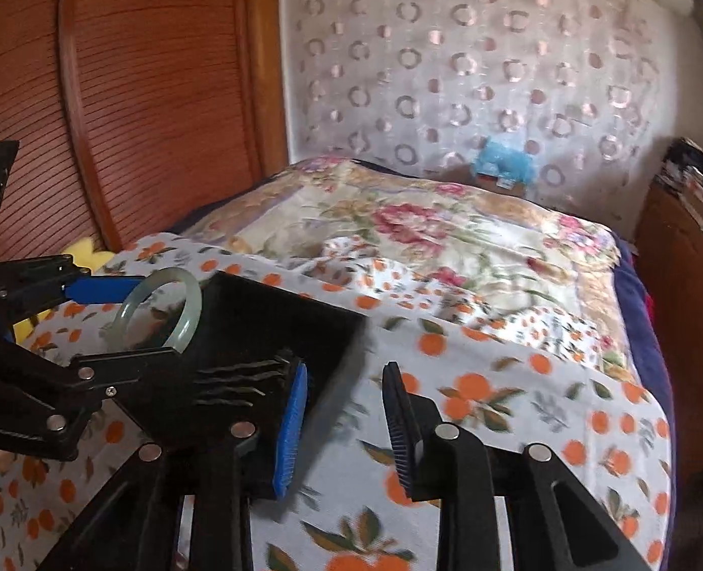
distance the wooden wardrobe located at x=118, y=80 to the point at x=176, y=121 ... 27.9 cm.
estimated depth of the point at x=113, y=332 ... 14.9 cm.
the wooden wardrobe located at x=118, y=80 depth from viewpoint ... 54.8 cm.
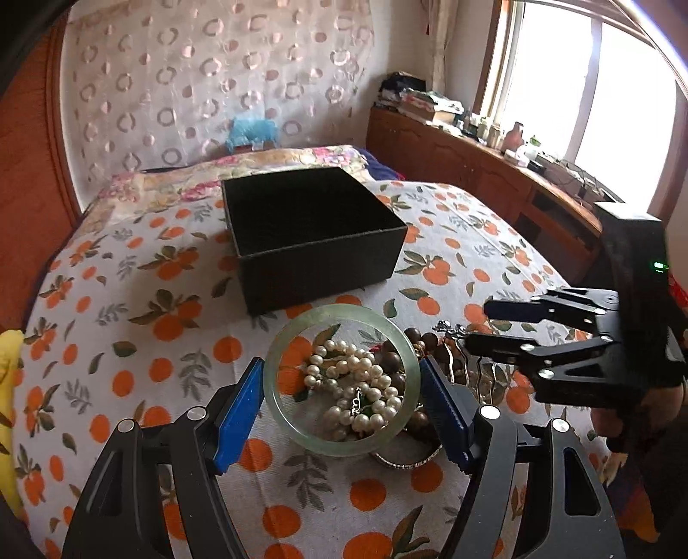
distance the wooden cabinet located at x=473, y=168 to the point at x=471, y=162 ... 3.6 cm.
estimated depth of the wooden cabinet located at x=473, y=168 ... 124.5 cm.
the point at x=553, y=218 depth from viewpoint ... 91.7 cm.
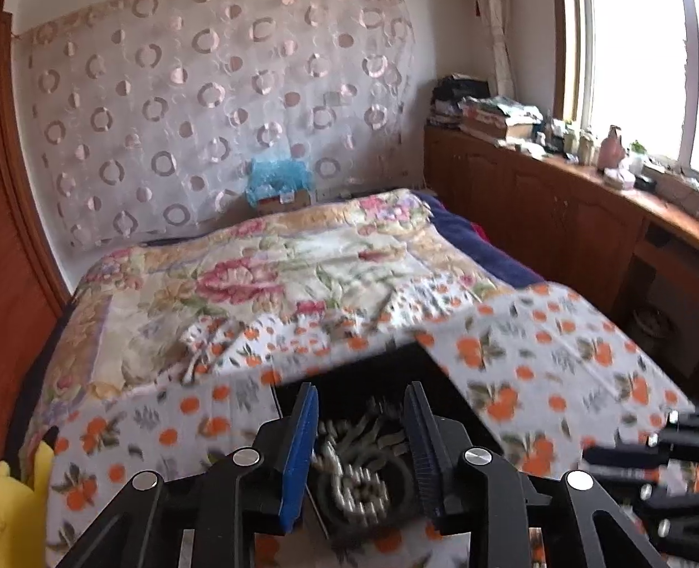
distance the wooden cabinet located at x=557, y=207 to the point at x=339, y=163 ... 127.4 cm.
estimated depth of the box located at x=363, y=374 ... 27.4 cm.
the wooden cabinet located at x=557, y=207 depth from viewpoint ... 128.5 cm.
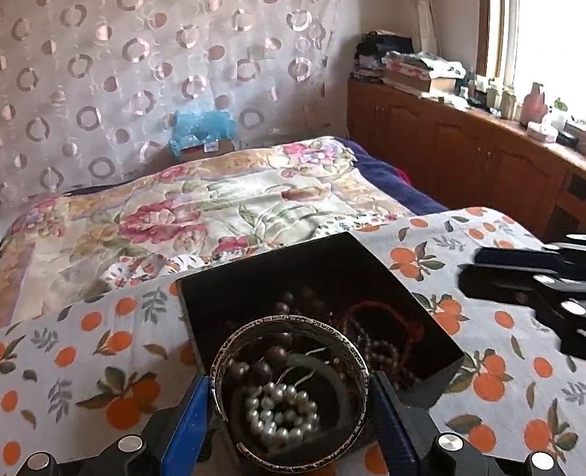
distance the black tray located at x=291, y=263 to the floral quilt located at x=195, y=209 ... 84.0 cm.
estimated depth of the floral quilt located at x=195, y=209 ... 100.5 cm.
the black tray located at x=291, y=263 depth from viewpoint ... 22.9 cm.
